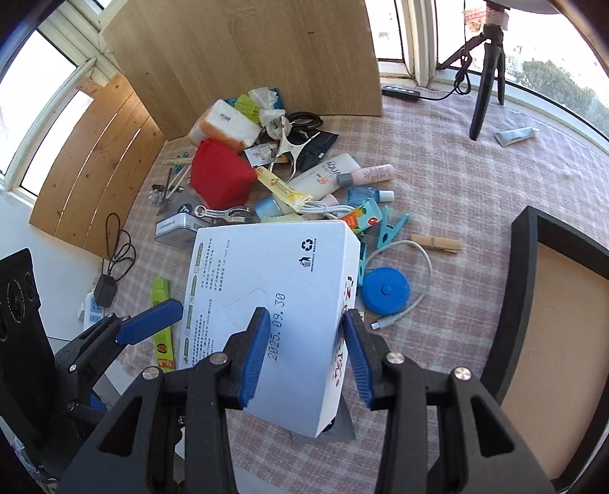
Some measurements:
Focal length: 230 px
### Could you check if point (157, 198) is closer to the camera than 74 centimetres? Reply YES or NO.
YES.

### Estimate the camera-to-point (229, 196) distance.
30.9 centimetres.

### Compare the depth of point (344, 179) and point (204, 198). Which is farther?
Point (204, 198).

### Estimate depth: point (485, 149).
24.1 centimetres.

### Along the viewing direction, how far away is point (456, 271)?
21.8 centimetres.

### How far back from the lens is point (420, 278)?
22.9 centimetres.

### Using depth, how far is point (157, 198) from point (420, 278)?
44.5 centimetres.

